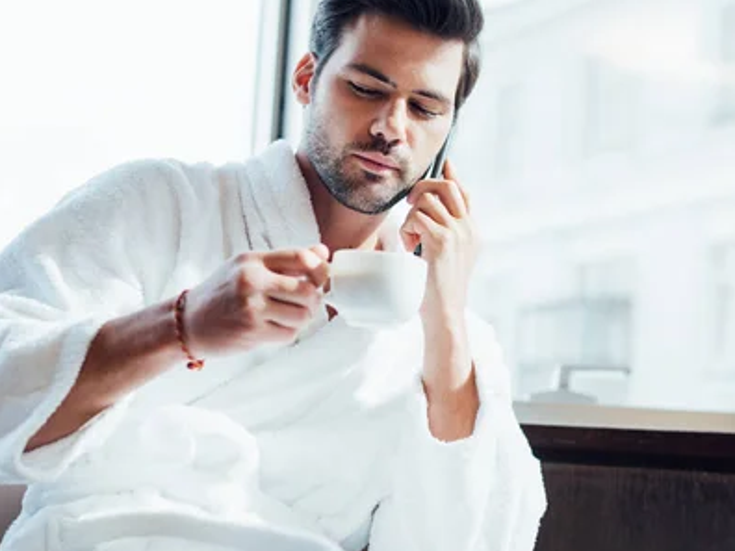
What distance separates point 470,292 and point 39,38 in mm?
909

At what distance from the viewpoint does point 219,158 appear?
9.04 ft

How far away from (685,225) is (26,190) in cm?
119

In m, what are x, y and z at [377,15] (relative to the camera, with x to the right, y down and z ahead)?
(0.01, -0.33, 1.83)

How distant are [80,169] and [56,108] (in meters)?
0.11

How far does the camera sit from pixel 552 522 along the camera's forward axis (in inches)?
96.9

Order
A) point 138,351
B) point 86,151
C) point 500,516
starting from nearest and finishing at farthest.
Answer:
point 138,351 < point 500,516 < point 86,151

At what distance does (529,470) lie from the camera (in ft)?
5.98

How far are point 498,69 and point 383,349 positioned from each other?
1023 millimetres

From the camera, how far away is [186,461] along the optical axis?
5.42 feet

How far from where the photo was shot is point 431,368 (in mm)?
1755

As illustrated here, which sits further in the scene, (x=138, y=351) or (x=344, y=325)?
(x=344, y=325)

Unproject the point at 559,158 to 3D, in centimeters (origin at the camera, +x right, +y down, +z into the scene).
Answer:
(37, -22, 269)

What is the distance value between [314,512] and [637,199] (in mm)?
1121

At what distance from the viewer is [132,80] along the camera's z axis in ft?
8.51

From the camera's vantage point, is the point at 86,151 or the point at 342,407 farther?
the point at 86,151

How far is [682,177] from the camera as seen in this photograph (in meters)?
2.61

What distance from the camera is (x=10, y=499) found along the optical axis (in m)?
1.92

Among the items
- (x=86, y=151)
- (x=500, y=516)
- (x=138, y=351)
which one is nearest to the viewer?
(x=138, y=351)

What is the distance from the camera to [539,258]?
2.67 metres

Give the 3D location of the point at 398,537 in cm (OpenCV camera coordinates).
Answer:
(4, 34, 181)

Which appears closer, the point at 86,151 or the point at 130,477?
the point at 130,477

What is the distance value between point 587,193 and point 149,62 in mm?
857
